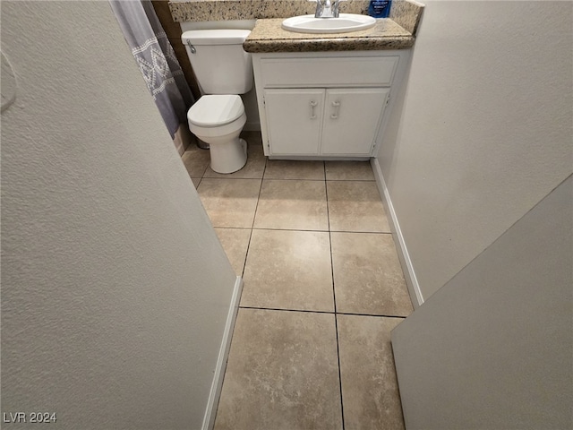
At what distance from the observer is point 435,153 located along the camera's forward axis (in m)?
0.84

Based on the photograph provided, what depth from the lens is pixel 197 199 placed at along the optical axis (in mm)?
624

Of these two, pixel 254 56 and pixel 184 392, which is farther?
pixel 254 56

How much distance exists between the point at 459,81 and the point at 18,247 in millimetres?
1043

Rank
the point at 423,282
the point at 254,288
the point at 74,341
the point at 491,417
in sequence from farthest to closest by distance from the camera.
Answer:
the point at 254,288
the point at 423,282
the point at 491,417
the point at 74,341

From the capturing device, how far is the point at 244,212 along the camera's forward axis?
4.63 feet

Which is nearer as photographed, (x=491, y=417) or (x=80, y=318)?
(x=80, y=318)

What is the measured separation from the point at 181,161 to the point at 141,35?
4.48 feet

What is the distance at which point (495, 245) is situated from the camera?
47 centimetres

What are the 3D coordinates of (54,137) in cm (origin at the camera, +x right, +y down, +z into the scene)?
(-27, -9, 27)

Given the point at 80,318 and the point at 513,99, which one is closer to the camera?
the point at 80,318

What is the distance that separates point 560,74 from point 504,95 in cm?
12

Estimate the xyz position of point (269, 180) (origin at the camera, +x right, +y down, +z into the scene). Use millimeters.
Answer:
(-122, -241, 1611)

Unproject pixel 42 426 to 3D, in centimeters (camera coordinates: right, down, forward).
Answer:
(-29, 25, 27)

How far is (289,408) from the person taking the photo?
0.78 metres

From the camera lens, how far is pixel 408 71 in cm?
112

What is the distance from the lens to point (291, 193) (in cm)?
151

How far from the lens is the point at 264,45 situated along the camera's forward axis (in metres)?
1.11

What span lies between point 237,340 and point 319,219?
29.3 inches

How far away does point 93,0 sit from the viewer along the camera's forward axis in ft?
1.00

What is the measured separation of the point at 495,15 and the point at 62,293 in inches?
40.9

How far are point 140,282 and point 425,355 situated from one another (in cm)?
76

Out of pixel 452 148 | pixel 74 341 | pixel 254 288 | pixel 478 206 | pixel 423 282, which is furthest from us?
pixel 254 288
